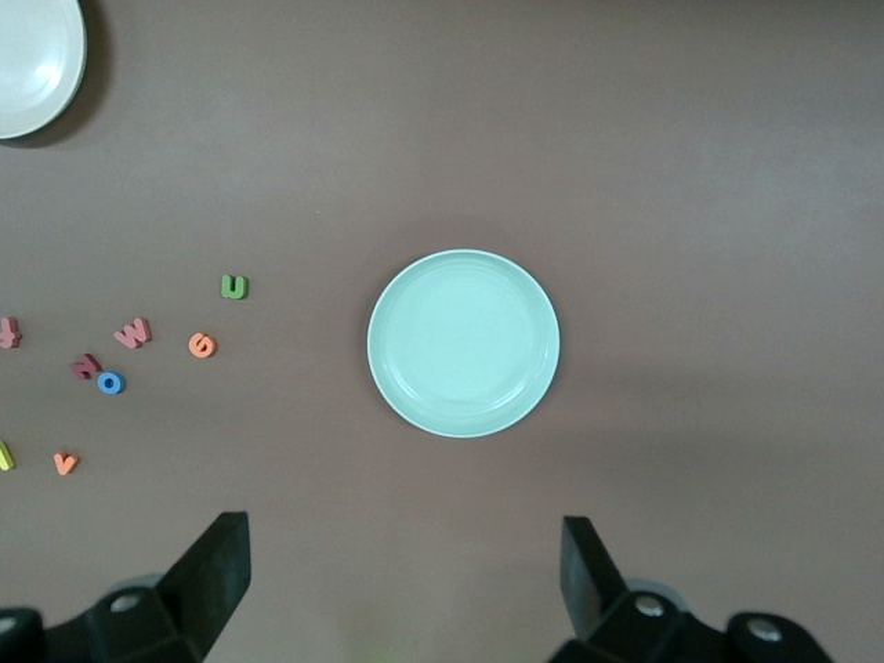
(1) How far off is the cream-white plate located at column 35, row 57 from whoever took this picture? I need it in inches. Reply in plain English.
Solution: The depth of the cream-white plate located at column 35, row 57 is 20.4 inches.
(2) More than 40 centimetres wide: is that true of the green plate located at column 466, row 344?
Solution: No
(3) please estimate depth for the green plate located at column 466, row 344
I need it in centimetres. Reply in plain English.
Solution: From the lens, the green plate located at column 466, row 344 is about 57.1 centimetres away.
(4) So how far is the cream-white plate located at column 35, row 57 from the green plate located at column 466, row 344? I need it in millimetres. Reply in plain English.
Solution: The vector from the cream-white plate located at column 35, row 57 to the green plate located at column 466, row 344 has a length of 510 millimetres.
